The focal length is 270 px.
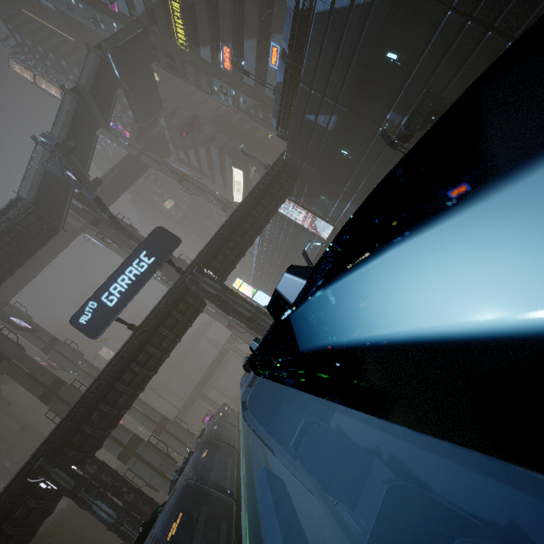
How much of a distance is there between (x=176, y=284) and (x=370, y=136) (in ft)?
54.1

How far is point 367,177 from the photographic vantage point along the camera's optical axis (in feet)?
67.8

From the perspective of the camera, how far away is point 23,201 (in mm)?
24703

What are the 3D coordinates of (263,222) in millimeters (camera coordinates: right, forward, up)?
(-686, 23109, 4225)

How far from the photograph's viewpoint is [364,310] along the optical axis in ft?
1.27

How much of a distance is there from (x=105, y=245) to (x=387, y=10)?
1668 inches

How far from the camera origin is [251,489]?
15719mm

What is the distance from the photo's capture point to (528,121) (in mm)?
219

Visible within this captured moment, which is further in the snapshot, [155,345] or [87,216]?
[87,216]

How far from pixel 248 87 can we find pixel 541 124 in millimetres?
42531

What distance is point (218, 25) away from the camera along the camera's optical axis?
28.2m

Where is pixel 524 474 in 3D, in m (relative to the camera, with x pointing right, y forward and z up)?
(1.80, 1.94, -1.44)

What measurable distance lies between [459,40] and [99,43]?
38093 millimetres

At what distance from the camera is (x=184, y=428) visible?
113ft

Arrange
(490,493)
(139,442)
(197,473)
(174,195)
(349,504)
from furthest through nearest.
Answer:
1. (174,195)
2. (139,442)
3. (197,473)
4. (349,504)
5. (490,493)

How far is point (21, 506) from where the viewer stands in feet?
48.4

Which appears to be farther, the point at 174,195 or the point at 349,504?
the point at 174,195

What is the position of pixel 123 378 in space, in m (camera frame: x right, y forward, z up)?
(-9.27, 17.00, -6.67)

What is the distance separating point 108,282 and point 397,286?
19074 millimetres

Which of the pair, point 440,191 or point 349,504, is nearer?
point 440,191

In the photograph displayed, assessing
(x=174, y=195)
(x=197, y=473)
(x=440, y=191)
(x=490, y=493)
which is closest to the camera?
(x=440, y=191)

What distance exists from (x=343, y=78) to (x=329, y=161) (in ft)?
20.5

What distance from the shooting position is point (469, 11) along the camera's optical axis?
36.8 feet
